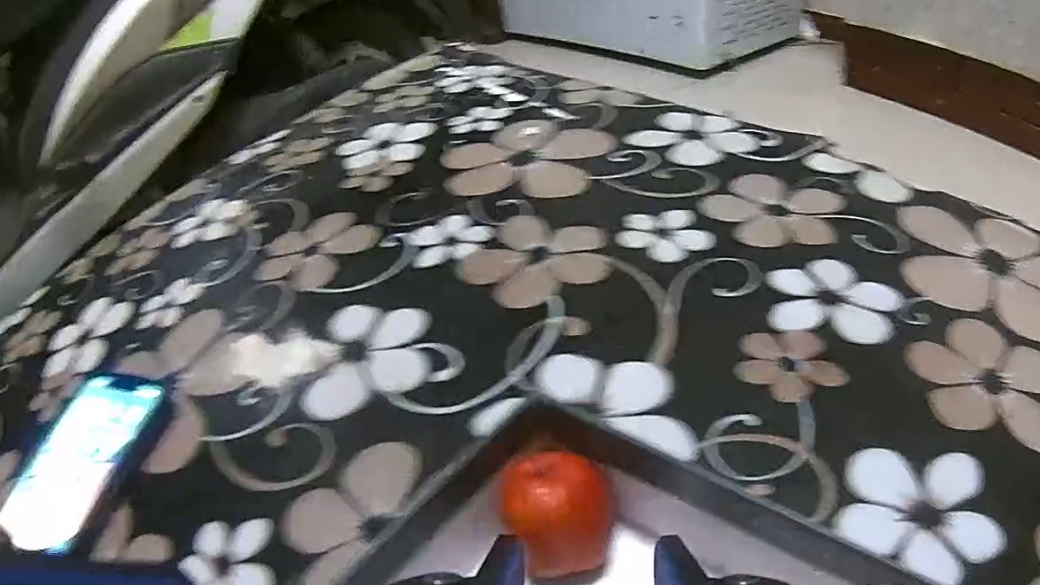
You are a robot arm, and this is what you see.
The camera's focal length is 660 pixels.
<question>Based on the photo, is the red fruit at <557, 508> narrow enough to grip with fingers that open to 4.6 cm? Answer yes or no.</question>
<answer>Yes</answer>
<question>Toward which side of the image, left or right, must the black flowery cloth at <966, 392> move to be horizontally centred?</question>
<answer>Left</answer>
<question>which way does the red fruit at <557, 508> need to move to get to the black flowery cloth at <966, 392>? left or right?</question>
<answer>Right</answer>
